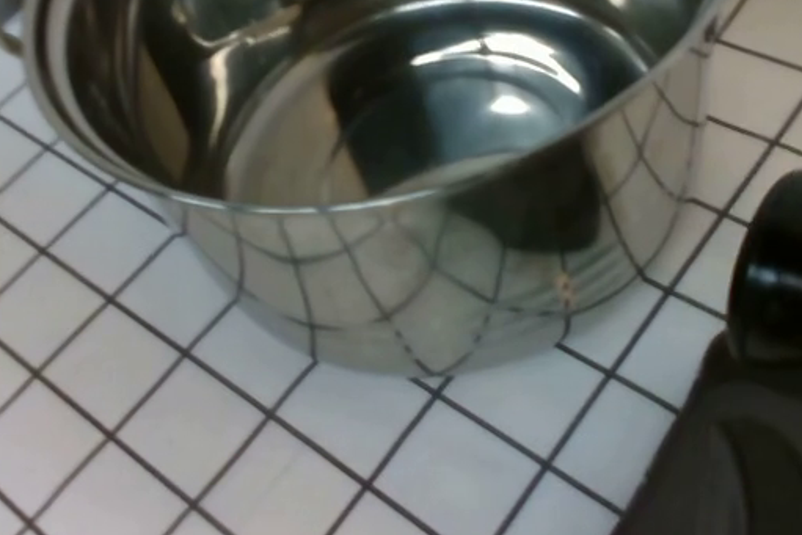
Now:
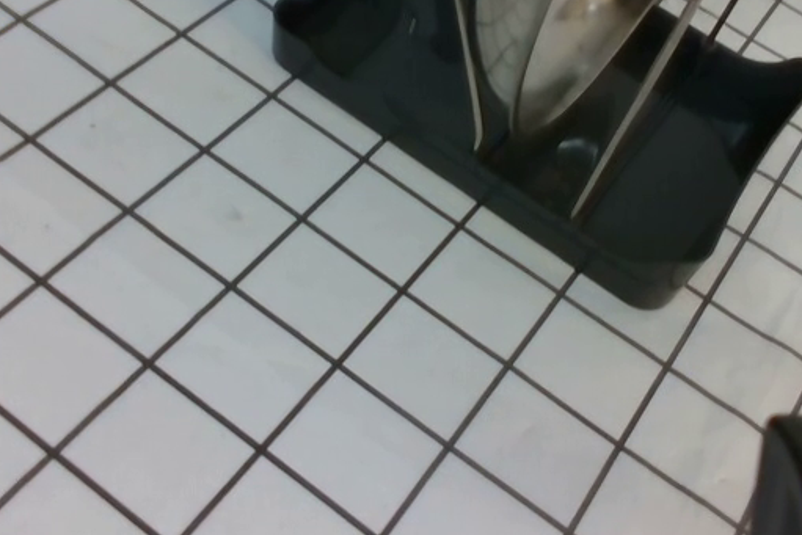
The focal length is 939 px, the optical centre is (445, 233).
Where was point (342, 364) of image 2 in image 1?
out of view
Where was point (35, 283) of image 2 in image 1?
out of view
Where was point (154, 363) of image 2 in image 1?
out of view
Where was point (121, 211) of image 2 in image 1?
out of view
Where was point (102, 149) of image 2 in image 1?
out of view
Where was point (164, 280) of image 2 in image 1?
out of view
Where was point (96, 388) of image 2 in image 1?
out of view
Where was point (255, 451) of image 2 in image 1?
out of view
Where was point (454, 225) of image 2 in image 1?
out of view
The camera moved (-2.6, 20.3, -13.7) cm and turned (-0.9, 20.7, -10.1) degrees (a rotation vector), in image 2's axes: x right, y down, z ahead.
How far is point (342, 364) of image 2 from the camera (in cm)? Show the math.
Same point in image 1: out of view, so can't triangulate
Depth by eye ≈ 33.2 cm
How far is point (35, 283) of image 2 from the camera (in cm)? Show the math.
Same point in image 1: out of view, so can't triangulate
Depth by eye ≈ 32.4 cm
